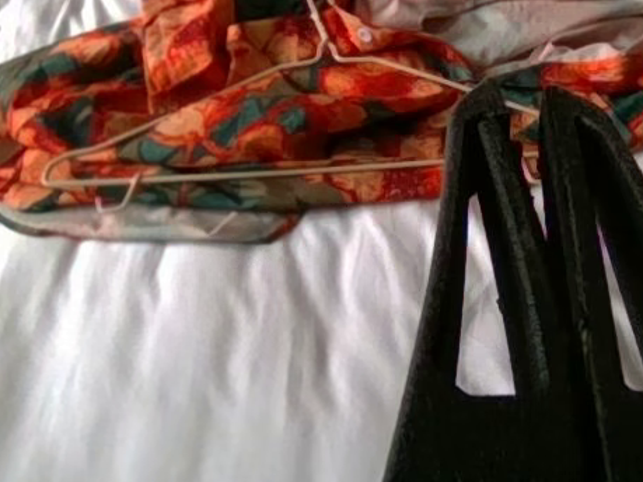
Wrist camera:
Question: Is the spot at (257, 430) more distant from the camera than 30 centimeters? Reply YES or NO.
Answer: YES

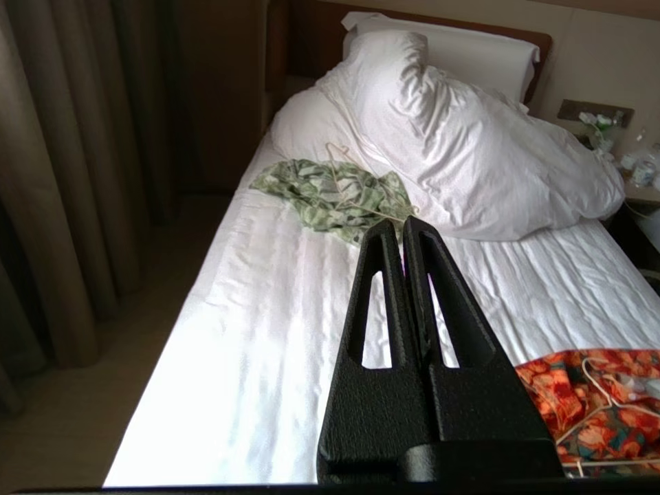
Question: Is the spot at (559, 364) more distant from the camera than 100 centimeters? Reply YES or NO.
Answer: NO

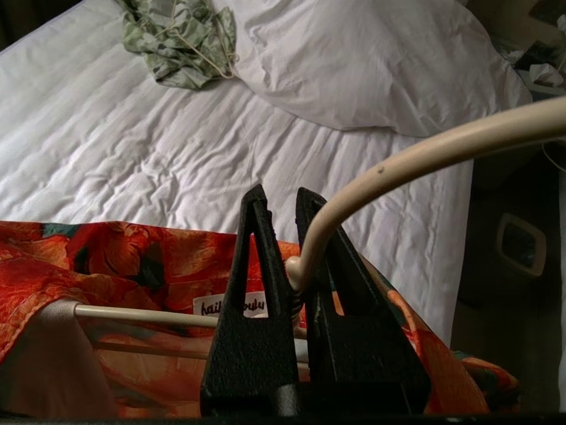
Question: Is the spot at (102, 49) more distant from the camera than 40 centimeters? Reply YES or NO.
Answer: YES

